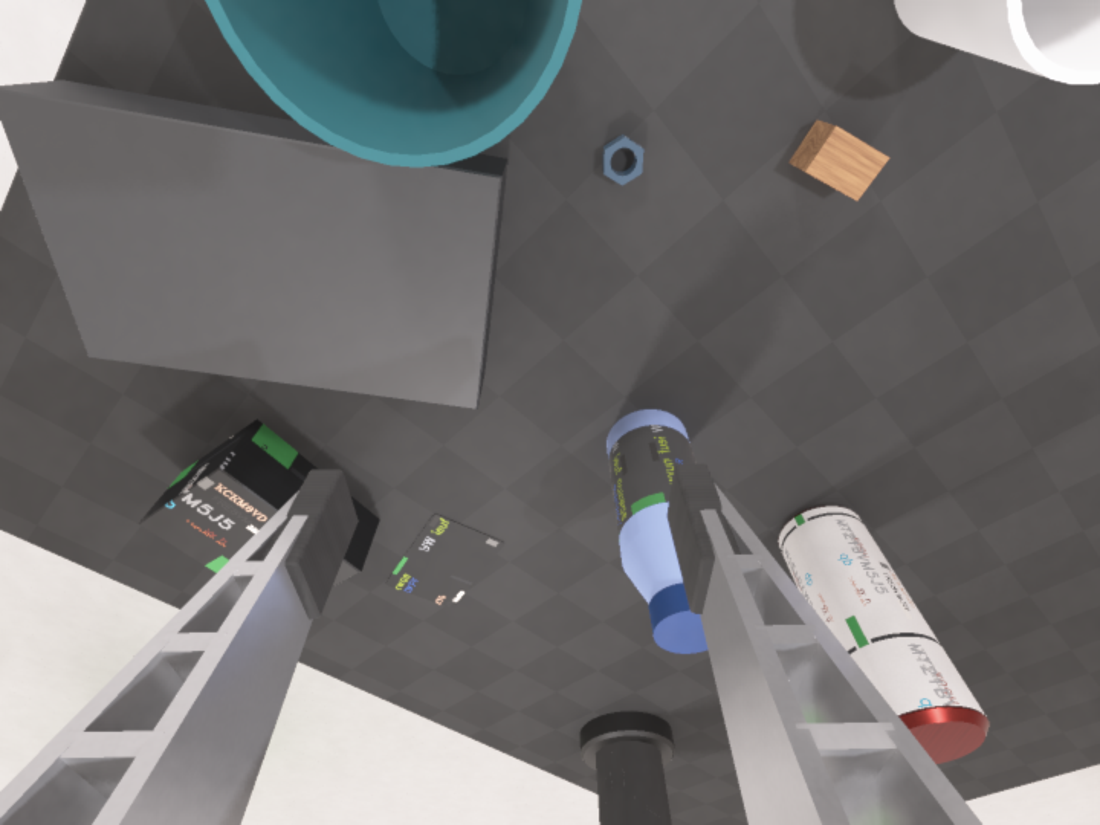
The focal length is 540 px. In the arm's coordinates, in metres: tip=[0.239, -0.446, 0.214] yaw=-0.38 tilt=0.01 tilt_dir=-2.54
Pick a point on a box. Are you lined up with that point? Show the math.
Box: at (258, 245)
Going straight down, the gripper lands at: (532, 251)
Gap right in the picture ~ -0.109 m
Gap up in the picture ~ 0.016 m
Picture right, in the arm's axes = (cos(yaw), sin(yaw)) = (cos(-0.38), sin(-0.38)) = (0.929, -0.371)
Picture up, in the arm's axes = (-sin(yaw), cos(yaw)) = (0.371, 0.929)
Move = gap right * picture right + gap up * picture up = -0.109 * (0.929, -0.371) + 0.016 * (0.371, 0.929) = (-0.095, 0.055) m
Goal = tip + move = (0.239, -0.446) + (-0.095, 0.055) = (0.144, -0.391) m
Length of the move = sqrt((-0.095)**2 + 0.055**2) = 0.110 m
Lined up (within 0.02 m)? 0.110 >= 0.02, so no
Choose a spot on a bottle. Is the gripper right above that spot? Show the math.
Bottle: at (645, 526)
Going straight down, the gripper lands at: (532, 251)
Gap right in the picture ~ 0.049 m
Gap up in the picture ~ -0.097 m
Picture right, in the arm's axes = (cos(yaw), sin(yaw)) = (cos(-0.38), sin(-0.38)) = (0.929, -0.371)
Picture up, in the arm's axes = (-sin(yaw), cos(yaw)) = (0.371, 0.929)
Move = gap right * picture right + gap up * picture up = 0.049 * (0.929, -0.371) + (-0.097) * (0.371, 0.929) = (0.010, -0.108) m
Goal = tip + move = (0.239, -0.446) + (0.010, -0.108) = (0.249, -0.554) m
Length of the move = sqrt(0.010**2 + (-0.108)**2) = 0.108 m
Lined up (within 0.02 m)? 0.108 >= 0.02, so no
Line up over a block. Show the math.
Block: at (839, 159)
Going straight down, the gripper lands at: (532, 251)
Gap right in the picture ~ 0.124 m
Gap up in the picture ~ 0.041 m
Picture right, in the arm's axes = (cos(yaw), sin(yaw)) = (cos(-0.38), sin(-0.38)) = (0.929, -0.371)
Picture up, in the arm's axes = (-sin(yaw), cos(yaw)) = (0.371, 0.929)
Move = gap right * picture right + gap up * picture up = 0.124 * (0.929, -0.371) + 0.041 * (0.371, 0.929) = (0.130, -0.008) m
Goal = tip + move = (0.239, -0.446) + (0.130, -0.008) = (0.369, -0.454) m
Length of the move = sqrt(0.130**2 + (-0.008)**2) = 0.130 m
Lined up already (within 0.02 m)? 0.130 >= 0.02, so no
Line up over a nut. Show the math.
Nut: at (634, 167)
Going straight down, the gripper lands at: (532, 251)
Gap right in the picture ~ 0.044 m
Gap up in the picture ~ 0.037 m
Picture right, in the arm's axes = (cos(yaw), sin(yaw)) = (cos(-0.38), sin(-0.38)) = (0.929, -0.371)
Picture up, in the arm's axes = (-sin(yaw), cos(yaw)) = (0.371, 0.929)
Move = gap right * picture right + gap up * picture up = 0.044 * (0.929, -0.371) + 0.037 * (0.371, 0.929) = (0.055, 0.018) m
Goal = tip + move = (0.239, -0.446) + (0.055, 0.018) = (0.294, -0.428) m
Length of the move = sqrt(0.055**2 + 0.018**2) = 0.058 m
Lined up already (within 0.02 m)? 0.058 >= 0.02, so no
